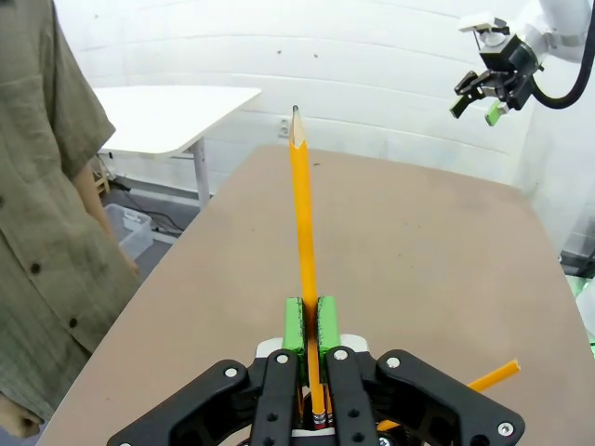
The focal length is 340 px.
<question>Say the depth of the point at <349, 13>. Give it in metres. Round it. Number only.</question>
<answer>1.2</answer>
<question>What distance separates the point at <201, 73> from the camera? Give it in metres. Round it. Number only.</question>
<answer>1.6</answer>
<question>In three-dimensional space, how far apart are the point at <451, 262> and the point at <43, 245>? Give it in metres. Round it. Number only.</question>
<answer>0.5</answer>
<question>How far does the point at <352, 130> lie from the point of view of this shot? Give it in metres. Round it. Number only.</question>
<answer>1.6</answer>
<question>Which sits in front relative to the camera, the point at <333, 20> or the point at <519, 239>?</question>
<answer>point at <519, 239></answer>
<question>What's the straight distance from the point at <333, 20> over to the point at <352, 130>? Give it in metres. Round it. Number only.</question>
<answer>0.5</answer>
